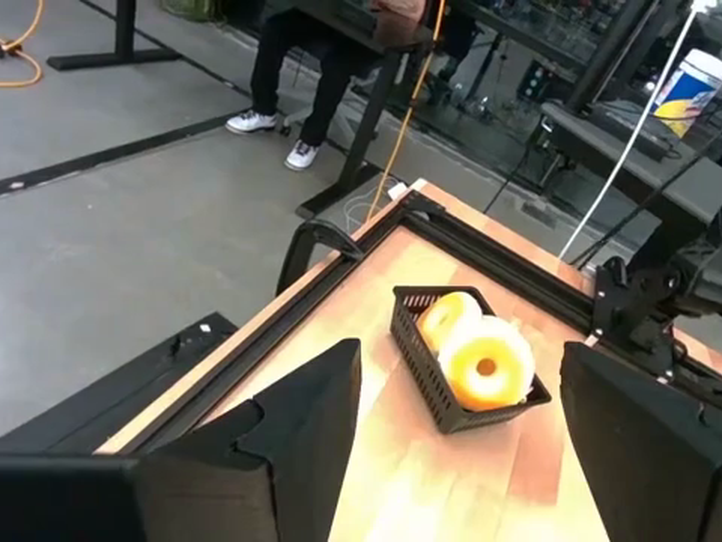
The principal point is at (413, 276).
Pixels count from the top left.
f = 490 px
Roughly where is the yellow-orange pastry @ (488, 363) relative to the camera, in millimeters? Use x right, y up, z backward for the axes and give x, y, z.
(67, -79, -441)
